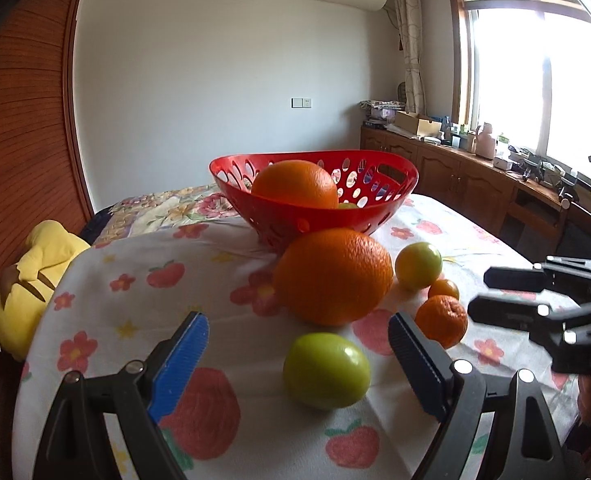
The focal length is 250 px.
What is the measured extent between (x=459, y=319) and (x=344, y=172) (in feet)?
0.93

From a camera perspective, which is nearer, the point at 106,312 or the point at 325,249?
the point at 325,249

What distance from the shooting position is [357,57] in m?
1.76

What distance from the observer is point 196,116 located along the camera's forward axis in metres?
1.70

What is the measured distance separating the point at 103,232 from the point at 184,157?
1.21m

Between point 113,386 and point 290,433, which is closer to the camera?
point 113,386

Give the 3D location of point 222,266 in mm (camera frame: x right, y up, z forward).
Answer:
(-83, -30, 276)

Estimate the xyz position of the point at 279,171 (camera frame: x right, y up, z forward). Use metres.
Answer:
(-0.014, 0.063, 0.224)

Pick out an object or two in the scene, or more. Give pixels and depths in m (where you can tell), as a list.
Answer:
- small switch plate (298, 103): 1.874 m
- yellow plush toy (29, 285)
- white cloth (228, 456)
- bright window (546, 70)
- patterned curtain (411, 42)
- brown slatted wooden door (20, 139)

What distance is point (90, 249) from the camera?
0.30 meters

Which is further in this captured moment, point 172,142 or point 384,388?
point 172,142

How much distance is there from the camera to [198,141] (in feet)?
5.93

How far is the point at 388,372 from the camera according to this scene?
6.30 inches

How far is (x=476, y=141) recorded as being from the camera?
1216 millimetres

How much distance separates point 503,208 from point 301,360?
1.39 m

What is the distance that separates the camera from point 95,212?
5.668ft

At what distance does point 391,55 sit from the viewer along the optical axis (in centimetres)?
178.7

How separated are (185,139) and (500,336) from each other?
213.0 cm
